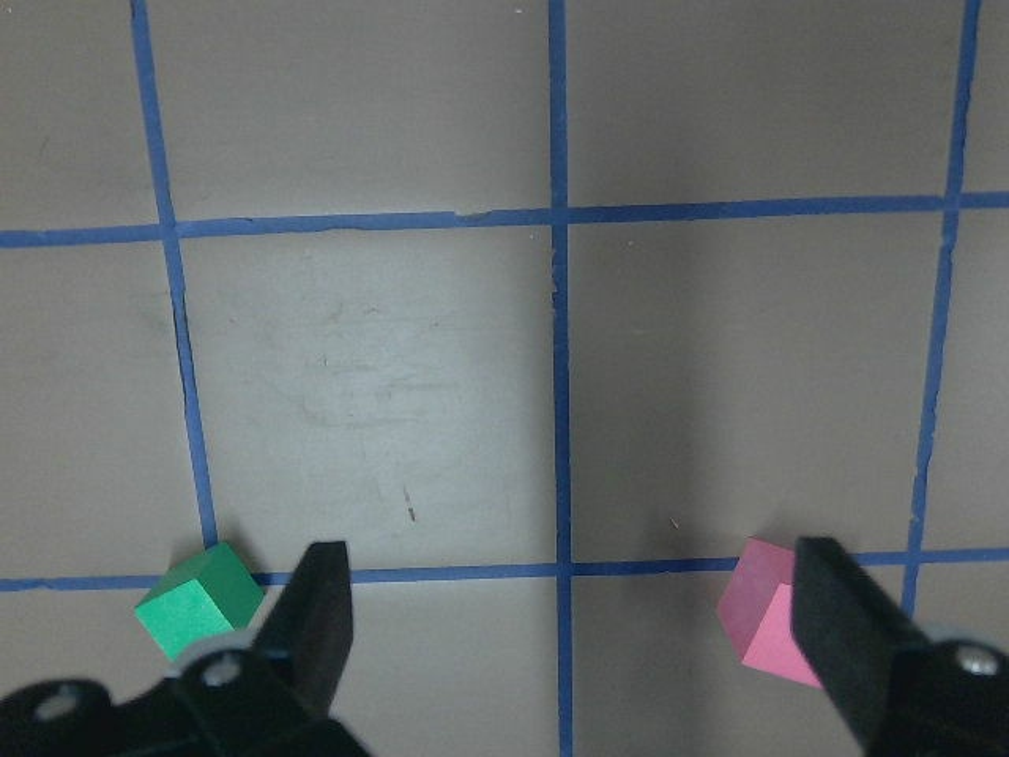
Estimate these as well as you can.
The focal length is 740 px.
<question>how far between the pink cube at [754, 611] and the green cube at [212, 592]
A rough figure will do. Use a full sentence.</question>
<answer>The vector from the pink cube at [754, 611] to the green cube at [212, 592] has a length of 339 mm.</answer>
